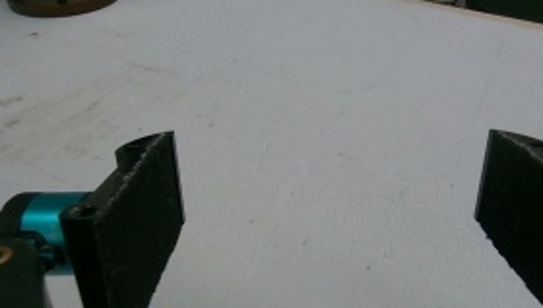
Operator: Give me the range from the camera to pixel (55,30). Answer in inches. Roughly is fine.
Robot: I'd say 16 in.
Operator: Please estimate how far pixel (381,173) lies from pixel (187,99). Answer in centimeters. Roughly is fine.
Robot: Around 14 cm, point to point.
